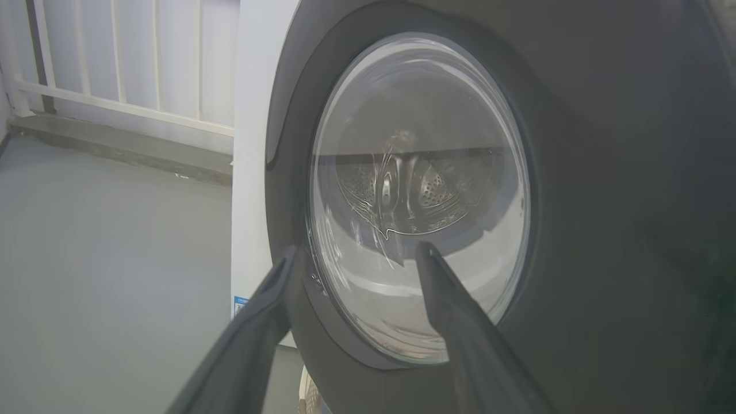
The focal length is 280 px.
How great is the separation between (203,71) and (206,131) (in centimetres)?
25.1

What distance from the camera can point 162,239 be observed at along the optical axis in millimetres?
842

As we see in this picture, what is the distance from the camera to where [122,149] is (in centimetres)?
109.8

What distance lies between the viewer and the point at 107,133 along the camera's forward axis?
1139 mm

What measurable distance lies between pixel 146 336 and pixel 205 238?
0.355 m

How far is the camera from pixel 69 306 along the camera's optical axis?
577 millimetres

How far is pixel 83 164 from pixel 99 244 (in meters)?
0.598

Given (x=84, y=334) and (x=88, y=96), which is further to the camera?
(x=88, y=96)

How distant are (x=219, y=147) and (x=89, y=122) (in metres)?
0.547

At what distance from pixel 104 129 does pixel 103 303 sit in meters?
0.935

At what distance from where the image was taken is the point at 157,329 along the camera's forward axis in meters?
0.584

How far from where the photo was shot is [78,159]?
110.9 cm

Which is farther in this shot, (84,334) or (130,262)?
(130,262)

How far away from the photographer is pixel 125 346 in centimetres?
53.4

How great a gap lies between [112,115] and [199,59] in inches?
19.12

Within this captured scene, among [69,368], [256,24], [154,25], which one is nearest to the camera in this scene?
[256,24]

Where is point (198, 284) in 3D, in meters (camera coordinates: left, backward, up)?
(0.438, -0.720, -0.220)

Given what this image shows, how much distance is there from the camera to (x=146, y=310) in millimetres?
617

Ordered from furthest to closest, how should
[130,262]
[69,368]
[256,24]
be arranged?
[130,262] > [69,368] > [256,24]

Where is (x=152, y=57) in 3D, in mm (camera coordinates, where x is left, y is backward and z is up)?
(812, -1022, 540)

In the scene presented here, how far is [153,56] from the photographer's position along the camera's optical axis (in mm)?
1020

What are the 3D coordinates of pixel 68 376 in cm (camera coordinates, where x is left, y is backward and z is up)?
(53.0, -45.6, -31.1)

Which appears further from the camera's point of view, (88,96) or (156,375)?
(88,96)
